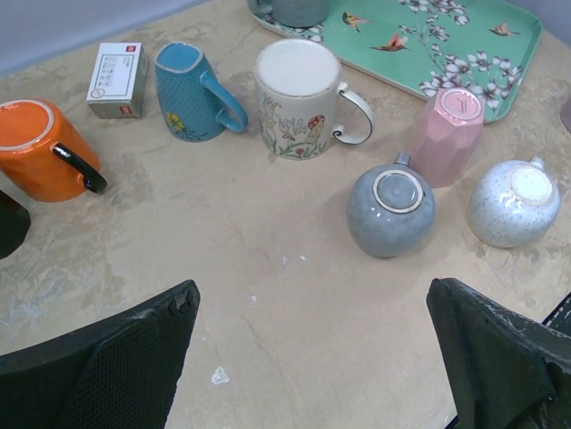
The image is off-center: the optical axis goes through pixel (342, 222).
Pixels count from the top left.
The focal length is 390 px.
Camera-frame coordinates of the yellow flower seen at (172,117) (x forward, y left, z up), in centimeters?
(48.0, 21.1, 12.9)

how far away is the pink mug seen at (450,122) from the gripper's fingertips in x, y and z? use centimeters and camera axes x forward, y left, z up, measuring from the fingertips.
(28.2, -12.7, 13.5)

